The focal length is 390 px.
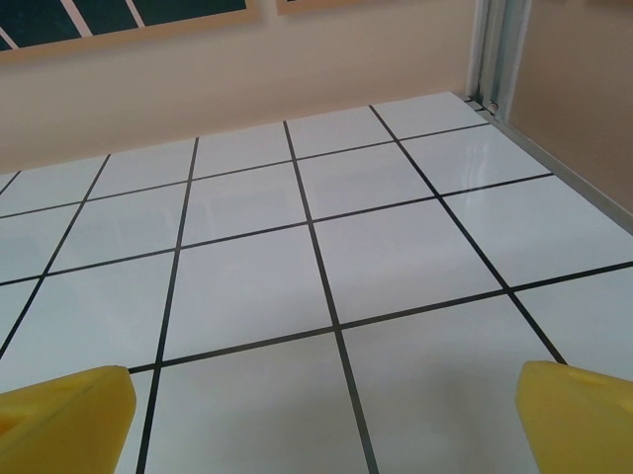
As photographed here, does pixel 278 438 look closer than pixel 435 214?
Yes

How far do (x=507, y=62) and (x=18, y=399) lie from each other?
1.686 ft

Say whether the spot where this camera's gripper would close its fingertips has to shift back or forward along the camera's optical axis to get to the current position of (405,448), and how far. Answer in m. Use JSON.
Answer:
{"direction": "forward", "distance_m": 0.071}

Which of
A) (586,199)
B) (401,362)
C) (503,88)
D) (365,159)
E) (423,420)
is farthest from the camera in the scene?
(503,88)

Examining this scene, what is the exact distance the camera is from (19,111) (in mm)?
424

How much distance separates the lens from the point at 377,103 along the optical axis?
47.5 centimetres

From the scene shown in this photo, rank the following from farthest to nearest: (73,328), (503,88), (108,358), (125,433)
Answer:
(503,88) → (73,328) → (108,358) → (125,433)

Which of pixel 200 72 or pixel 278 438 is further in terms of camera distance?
pixel 200 72

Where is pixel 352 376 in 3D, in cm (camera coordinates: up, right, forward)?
(-6.7, 1.8, 19.3)

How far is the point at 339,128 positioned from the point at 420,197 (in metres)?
0.151

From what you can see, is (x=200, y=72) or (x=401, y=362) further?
(x=200, y=72)

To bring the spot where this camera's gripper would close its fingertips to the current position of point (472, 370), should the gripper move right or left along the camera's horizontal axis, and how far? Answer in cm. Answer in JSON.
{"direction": "right", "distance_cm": 7.3}

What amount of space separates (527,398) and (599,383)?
0.68 inches

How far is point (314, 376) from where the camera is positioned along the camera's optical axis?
0.641 ft

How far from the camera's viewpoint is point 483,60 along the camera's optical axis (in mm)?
457

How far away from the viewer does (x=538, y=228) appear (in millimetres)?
258

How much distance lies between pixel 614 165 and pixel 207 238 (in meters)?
0.340

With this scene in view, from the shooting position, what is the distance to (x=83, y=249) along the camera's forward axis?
0.303 m

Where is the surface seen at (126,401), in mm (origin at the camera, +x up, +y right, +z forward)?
(-38, -45, 91)

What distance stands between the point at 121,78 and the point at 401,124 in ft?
1.002

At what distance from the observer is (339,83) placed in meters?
0.459

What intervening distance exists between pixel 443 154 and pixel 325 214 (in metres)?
0.129

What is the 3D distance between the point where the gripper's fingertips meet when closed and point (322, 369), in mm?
109

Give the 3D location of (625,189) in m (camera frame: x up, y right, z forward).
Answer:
(0.042, 0.252, 0.315)

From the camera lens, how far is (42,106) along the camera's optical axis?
42.5 centimetres

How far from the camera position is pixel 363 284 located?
239 mm

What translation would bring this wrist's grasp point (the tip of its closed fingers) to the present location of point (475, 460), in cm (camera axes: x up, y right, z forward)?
(-5.5, 6.3, 6.5)
